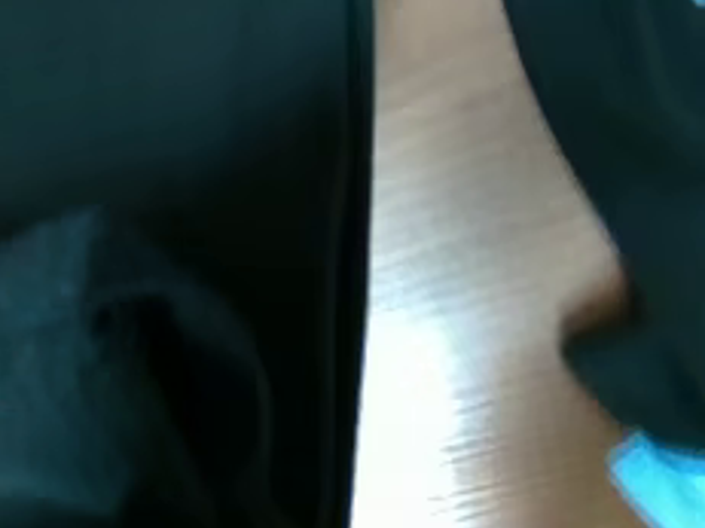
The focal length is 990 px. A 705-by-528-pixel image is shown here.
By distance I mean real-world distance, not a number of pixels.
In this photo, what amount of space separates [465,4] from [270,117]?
2.37 inches

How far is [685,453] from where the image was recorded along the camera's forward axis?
0.29 metres

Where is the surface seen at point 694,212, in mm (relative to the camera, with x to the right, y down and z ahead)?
(86, -14, 268)

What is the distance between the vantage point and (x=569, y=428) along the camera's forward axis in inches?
12.28

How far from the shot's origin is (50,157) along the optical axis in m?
0.26

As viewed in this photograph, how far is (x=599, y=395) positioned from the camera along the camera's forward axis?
302 millimetres

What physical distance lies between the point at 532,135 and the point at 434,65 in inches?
1.30

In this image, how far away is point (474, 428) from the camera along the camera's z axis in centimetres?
31.4

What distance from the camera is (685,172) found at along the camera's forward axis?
10.45 inches

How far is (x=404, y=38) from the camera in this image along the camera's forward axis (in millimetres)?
271

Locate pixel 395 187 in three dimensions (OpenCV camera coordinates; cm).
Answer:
(1.1, -2.2, 28.8)

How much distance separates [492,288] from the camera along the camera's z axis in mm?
298

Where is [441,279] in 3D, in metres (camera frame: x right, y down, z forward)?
(0.024, 0.004, 0.298)

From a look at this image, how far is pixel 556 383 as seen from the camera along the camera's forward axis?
307 mm

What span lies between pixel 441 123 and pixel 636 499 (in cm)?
12.5
